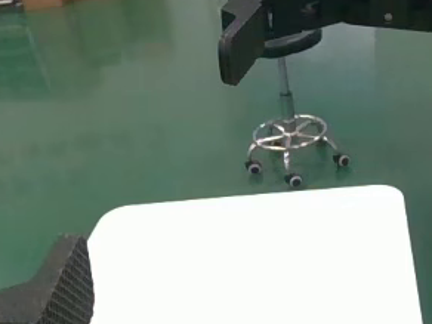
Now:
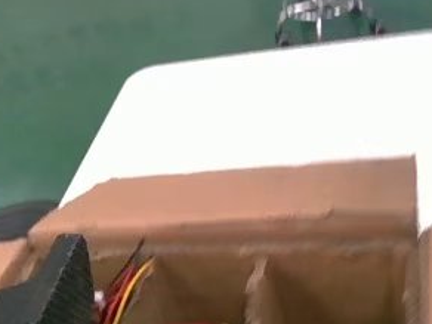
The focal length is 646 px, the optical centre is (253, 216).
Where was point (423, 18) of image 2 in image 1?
[383, 149]
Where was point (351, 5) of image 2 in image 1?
[317, 136]
